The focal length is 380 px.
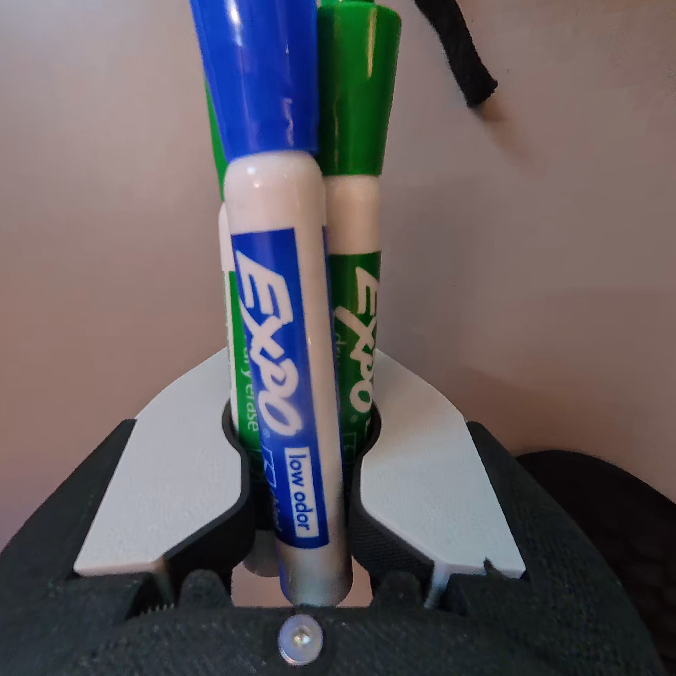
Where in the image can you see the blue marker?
(276,296)

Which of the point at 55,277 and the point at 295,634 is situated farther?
the point at 55,277

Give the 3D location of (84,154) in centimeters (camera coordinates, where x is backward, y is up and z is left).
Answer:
(-15.6, 7.3, 10.5)

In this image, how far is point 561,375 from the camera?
0.573 feet

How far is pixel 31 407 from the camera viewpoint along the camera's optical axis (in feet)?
0.599

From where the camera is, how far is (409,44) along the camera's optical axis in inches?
5.82

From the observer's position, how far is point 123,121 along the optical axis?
0.153 meters

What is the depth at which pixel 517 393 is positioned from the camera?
177mm

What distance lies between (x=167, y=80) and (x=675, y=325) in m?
0.220

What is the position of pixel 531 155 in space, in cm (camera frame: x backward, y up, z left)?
(-15.6, 6.4, -6.9)

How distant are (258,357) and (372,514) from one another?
0.036m

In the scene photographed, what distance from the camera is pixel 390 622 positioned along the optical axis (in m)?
0.048

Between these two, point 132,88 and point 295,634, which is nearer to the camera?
point 295,634

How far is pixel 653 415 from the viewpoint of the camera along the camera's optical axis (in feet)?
0.584

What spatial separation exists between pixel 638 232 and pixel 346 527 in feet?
0.515

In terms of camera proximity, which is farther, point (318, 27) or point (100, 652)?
point (318, 27)

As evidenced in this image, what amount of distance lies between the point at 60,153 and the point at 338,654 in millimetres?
196

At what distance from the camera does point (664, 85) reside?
5.92 inches
